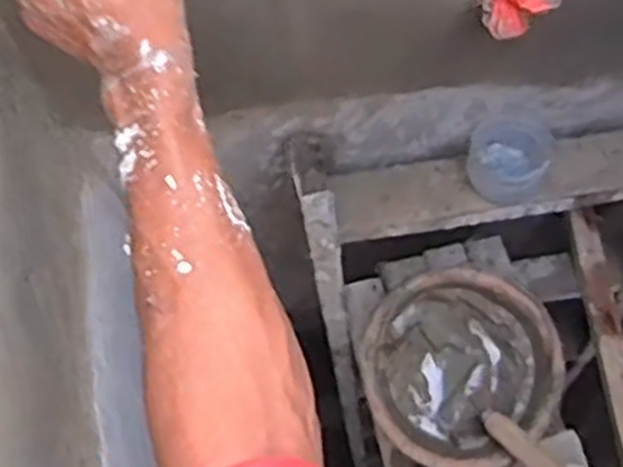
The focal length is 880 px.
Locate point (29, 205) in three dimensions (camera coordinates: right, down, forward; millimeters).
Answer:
(-219, -22, 681)

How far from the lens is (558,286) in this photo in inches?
55.60

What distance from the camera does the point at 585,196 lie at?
1.031m

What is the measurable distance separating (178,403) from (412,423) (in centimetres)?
85.6

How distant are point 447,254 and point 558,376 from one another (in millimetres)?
260

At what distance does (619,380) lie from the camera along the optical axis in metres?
1.381

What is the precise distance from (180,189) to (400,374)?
850 millimetres

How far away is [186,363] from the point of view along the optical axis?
41.9 cm

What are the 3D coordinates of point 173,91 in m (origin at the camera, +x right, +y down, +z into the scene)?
(-0.074, -0.076, 0.460)

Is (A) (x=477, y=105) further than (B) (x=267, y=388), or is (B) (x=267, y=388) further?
(A) (x=477, y=105)

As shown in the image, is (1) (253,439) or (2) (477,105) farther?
(2) (477,105)

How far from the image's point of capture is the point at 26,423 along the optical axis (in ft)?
2.016

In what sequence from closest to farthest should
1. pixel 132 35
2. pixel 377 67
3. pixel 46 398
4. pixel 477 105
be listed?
pixel 132 35 < pixel 46 398 < pixel 377 67 < pixel 477 105

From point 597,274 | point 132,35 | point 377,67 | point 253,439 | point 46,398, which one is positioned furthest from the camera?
point 597,274

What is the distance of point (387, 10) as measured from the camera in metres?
0.692

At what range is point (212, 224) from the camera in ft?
1.464

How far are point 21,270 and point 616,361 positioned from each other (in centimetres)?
101.7

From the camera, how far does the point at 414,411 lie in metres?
1.233

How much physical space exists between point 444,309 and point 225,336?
84.2 centimetres

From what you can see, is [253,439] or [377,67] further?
[377,67]

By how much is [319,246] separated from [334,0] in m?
0.444

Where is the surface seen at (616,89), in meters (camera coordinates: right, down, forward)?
(0.342, -0.162, 0.975)

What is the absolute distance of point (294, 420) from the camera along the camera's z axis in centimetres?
43.1
